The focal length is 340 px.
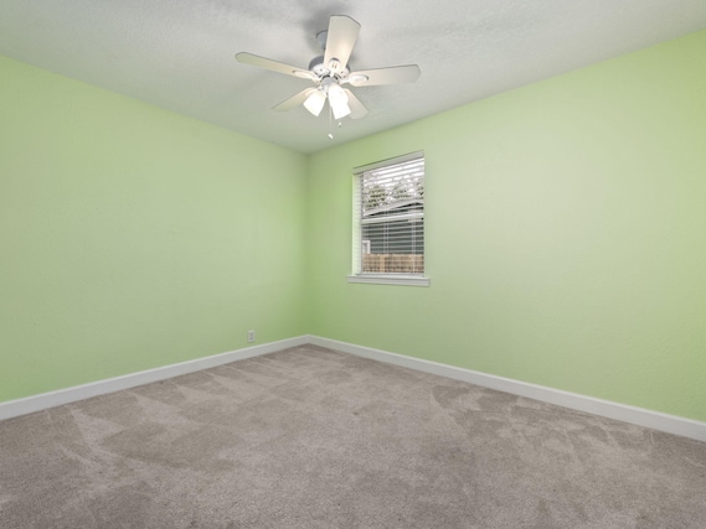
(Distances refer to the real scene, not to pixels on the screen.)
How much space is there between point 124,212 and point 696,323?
4.18 meters

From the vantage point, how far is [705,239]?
200cm

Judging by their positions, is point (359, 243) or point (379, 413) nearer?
point (379, 413)

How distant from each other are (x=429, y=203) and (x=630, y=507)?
250 centimetres

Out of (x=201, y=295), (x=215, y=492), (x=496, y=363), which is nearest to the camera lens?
(x=215, y=492)

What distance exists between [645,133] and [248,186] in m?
3.47

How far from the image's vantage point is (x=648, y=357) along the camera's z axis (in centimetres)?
218

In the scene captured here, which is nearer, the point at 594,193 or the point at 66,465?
the point at 66,465

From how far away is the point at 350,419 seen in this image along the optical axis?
91.5 inches

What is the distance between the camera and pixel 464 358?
3046 mm

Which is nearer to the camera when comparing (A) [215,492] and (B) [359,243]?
(A) [215,492]

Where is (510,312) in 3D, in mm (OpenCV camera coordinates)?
(1295, 397, 2775)

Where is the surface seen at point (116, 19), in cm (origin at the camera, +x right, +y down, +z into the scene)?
(-138, -143, 199)

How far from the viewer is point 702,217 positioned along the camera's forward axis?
2008 mm

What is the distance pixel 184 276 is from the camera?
3291 millimetres

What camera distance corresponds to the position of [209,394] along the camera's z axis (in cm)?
277

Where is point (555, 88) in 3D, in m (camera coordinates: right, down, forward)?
(1.52, -1.32, 2.53)

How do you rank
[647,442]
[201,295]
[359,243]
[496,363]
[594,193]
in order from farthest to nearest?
[359,243]
[201,295]
[496,363]
[594,193]
[647,442]

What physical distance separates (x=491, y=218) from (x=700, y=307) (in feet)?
4.64

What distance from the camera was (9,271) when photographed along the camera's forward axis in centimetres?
236

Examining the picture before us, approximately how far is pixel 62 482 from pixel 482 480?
2045 millimetres

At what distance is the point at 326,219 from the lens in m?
4.23

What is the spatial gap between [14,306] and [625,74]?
4.47 meters
